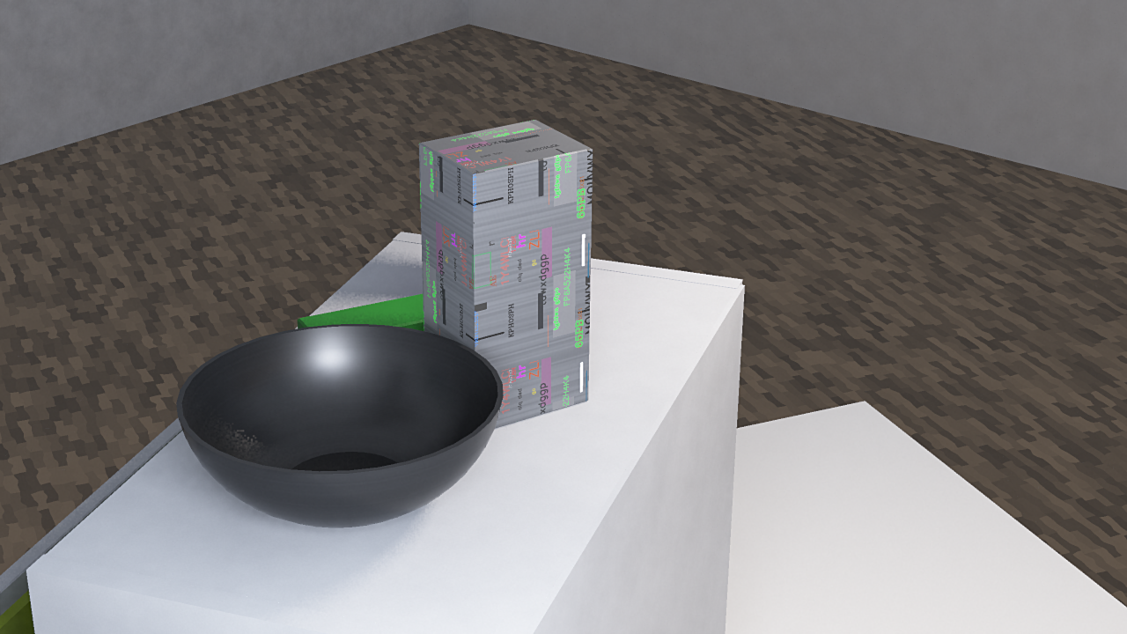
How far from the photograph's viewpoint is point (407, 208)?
4.36 m

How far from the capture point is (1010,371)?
11.781ft

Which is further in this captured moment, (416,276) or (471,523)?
(416,276)

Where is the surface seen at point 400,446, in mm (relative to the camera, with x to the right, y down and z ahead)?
(-94, 75, 1044)

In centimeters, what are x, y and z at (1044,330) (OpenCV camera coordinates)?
(100.3, 2.8, 376.3)

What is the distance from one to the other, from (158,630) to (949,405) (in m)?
2.71

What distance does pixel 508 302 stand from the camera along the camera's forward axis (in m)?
1.05

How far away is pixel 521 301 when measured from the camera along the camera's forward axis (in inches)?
41.45

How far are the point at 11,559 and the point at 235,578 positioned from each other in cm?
215.3

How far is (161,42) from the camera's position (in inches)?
192.52

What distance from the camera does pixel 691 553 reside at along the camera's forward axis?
1.23m

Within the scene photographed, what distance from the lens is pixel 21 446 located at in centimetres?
328.0

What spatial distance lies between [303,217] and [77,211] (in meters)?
0.54

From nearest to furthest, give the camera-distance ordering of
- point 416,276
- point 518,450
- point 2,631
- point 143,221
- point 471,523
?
1. point 471,523
2. point 518,450
3. point 2,631
4. point 416,276
5. point 143,221

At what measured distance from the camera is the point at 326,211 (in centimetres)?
433.2

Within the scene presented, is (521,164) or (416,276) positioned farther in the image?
(416,276)

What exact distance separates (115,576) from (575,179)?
0.34 metres
